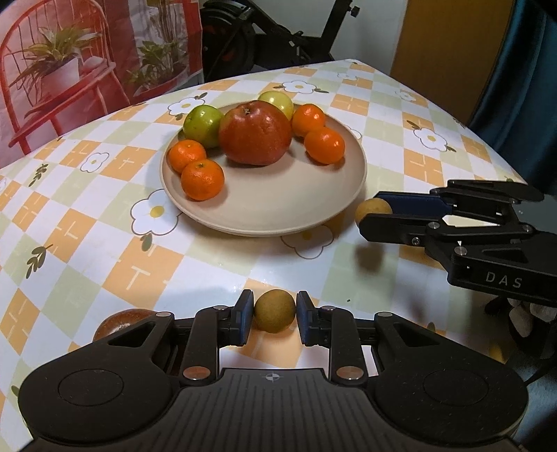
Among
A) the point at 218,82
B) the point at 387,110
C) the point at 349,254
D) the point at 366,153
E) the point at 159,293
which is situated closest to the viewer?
the point at 159,293

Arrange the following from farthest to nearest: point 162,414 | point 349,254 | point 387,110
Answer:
point 387,110 > point 349,254 > point 162,414

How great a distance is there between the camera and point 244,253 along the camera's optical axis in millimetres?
203

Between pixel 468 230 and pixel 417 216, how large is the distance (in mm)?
33

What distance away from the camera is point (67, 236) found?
205 mm

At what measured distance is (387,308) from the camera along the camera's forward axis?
17.8cm

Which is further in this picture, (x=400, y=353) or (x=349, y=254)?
(x=349, y=254)

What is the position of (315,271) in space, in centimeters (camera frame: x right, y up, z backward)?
(3.2, -2.7, -19.6)

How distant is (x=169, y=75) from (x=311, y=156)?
102.4 cm

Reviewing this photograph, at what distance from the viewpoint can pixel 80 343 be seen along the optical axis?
0.496ft

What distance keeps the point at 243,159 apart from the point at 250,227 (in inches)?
2.68

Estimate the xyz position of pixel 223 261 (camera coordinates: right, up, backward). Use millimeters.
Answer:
(-38, -21, -198)

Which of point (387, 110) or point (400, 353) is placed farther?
point (387, 110)

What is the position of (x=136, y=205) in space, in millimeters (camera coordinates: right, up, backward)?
(-133, 29, -227)

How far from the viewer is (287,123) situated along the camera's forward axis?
0.23 metres

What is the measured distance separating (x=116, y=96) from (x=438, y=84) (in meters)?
1.09

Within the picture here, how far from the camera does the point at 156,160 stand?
0.866 feet

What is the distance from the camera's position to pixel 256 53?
3.492ft

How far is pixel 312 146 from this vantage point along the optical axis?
24.1cm

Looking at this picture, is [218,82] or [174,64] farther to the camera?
[174,64]

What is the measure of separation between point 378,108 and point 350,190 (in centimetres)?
21.9

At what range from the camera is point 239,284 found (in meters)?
0.19

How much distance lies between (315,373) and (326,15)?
1470mm
